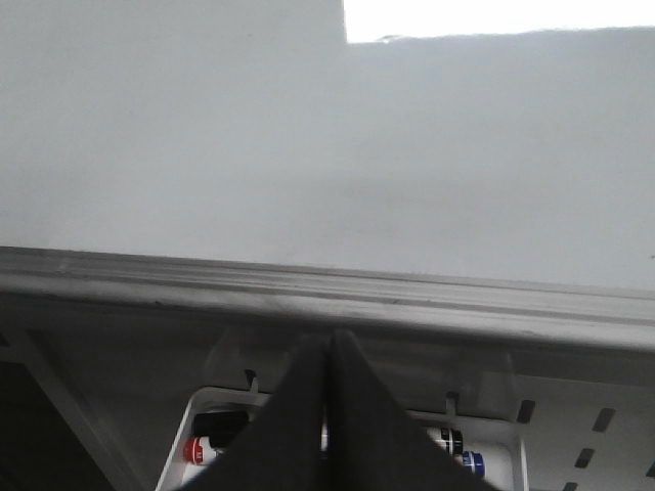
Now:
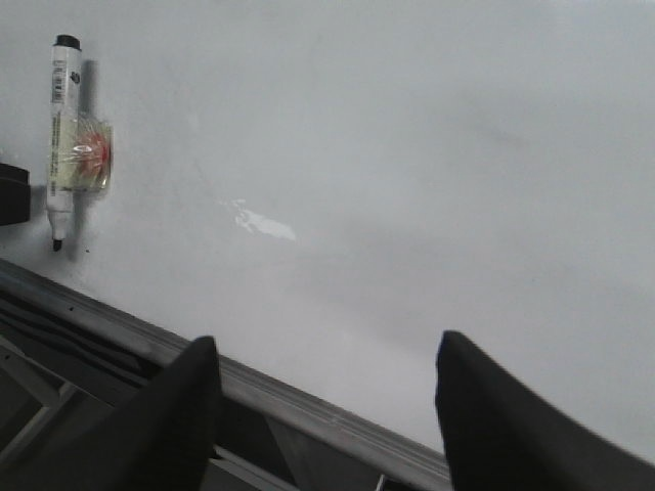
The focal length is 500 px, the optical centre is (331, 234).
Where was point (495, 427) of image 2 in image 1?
on the gripper
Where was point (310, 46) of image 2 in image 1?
out of view
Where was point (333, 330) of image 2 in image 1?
[49, 165]
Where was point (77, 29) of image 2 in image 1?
out of view
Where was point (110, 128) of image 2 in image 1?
out of view
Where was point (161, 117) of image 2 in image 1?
out of view
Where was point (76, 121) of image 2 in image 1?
out of view
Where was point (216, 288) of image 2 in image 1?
out of view
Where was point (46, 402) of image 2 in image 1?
out of view
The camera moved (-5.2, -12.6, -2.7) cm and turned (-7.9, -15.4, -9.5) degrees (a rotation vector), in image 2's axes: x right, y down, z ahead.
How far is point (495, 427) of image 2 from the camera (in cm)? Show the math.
Match in image 1: it moves with the camera, so can't triangulate
Depth by eye ≈ 8.2 cm
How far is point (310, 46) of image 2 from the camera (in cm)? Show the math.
Match in image 1: out of view, so can't triangulate
Depth by eye ≈ 26.0 cm
